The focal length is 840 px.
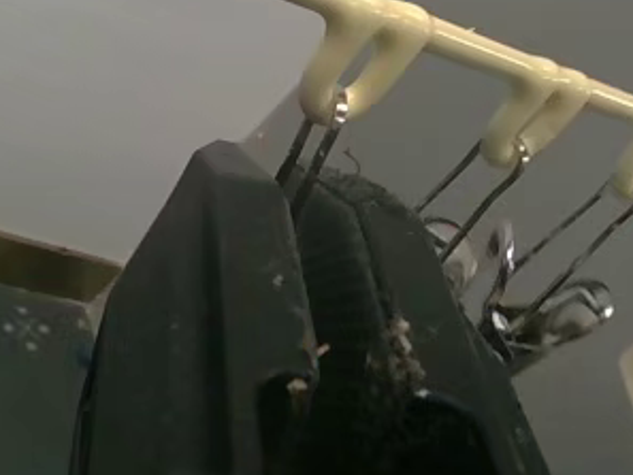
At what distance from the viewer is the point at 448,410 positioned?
2.64 inches

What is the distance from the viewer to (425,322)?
0.238ft

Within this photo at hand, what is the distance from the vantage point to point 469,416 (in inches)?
2.64

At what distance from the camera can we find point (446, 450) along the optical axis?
0.069m

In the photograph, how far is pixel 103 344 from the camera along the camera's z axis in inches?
2.93

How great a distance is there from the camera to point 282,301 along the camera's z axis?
6.9 cm

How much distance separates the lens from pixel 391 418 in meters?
0.068

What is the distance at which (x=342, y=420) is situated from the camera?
7.0 centimetres

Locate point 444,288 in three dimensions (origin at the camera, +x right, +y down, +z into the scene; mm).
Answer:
(11, 4, 76)

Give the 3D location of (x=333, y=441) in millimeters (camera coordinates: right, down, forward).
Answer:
(1, 16, 70)

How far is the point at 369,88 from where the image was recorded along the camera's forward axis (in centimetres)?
11.2
